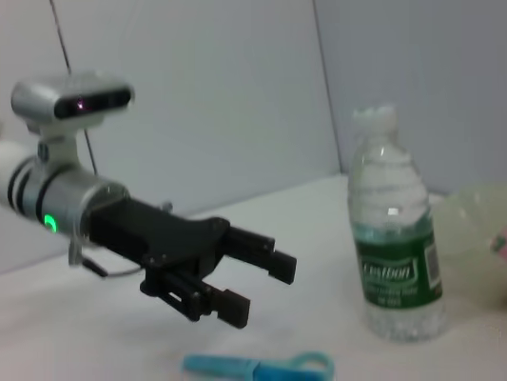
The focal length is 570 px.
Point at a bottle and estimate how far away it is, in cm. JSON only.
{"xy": [392, 249], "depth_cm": 41.7}
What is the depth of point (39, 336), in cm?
57.4
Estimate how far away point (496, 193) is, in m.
0.564
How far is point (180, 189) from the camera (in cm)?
89.0
